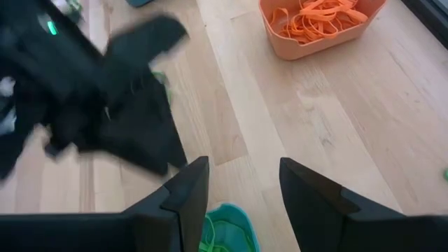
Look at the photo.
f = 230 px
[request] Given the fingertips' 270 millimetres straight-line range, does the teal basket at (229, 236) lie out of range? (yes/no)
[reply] no
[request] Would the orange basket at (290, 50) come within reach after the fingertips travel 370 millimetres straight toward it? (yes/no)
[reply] yes
